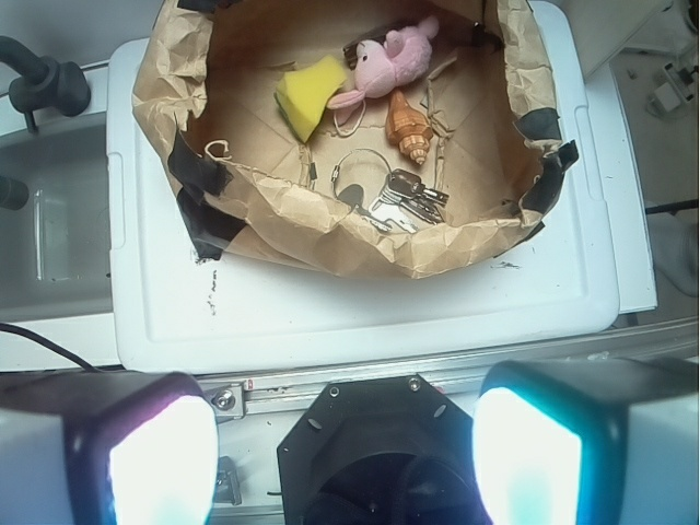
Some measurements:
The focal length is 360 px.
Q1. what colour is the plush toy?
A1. Pink

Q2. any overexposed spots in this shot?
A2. Yes, the glowing fronts of the two gripper parts at the bottom are blown out to white.

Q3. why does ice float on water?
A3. Water expands as it freezes, so ice is less dense than liquid water.

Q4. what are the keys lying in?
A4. They're inside an open brown paper bag with black tape on its rim.

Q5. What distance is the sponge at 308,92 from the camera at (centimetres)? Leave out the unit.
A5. 28.7

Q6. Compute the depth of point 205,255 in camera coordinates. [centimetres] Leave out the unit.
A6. 30.1

